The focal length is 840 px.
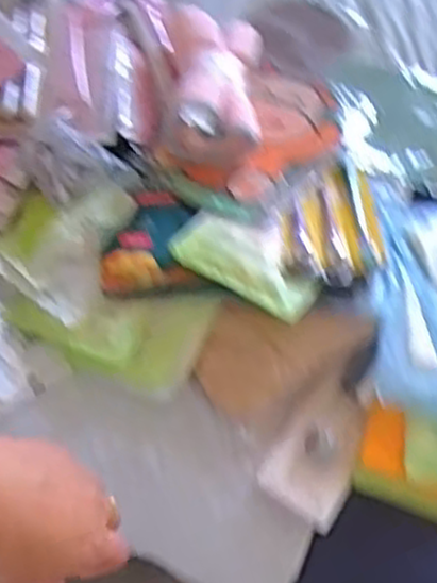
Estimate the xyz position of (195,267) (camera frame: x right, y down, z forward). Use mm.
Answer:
(-21, -23, 780)

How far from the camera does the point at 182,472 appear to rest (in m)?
0.798

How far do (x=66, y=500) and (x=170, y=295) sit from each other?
374 millimetres

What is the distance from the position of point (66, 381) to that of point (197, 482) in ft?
0.502

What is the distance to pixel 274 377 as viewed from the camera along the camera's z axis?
79.9 cm

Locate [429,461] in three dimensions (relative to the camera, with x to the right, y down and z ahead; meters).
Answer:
(0.189, 0.150, 0.770)

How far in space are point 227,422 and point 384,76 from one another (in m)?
0.419

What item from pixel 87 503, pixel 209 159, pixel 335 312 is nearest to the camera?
pixel 87 503

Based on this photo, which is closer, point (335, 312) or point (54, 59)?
point (335, 312)

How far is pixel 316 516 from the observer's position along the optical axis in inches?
29.95

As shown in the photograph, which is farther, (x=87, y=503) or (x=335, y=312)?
(x=335, y=312)

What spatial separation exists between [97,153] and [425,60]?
1.349ft

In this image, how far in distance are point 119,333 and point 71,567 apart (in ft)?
1.182

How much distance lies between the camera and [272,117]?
2.977 feet

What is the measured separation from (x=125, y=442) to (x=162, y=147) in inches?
11.57

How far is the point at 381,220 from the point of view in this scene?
0.850 metres

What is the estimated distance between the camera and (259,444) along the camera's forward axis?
0.799m

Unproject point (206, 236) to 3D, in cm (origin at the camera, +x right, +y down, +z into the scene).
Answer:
(-1.1, -5.3, 80.5)

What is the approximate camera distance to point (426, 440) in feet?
2.530

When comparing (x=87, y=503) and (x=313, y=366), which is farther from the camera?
(x=313, y=366)

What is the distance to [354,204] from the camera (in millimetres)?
867

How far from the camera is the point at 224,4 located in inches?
38.81

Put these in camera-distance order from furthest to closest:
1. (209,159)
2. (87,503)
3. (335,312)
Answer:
(209,159)
(335,312)
(87,503)
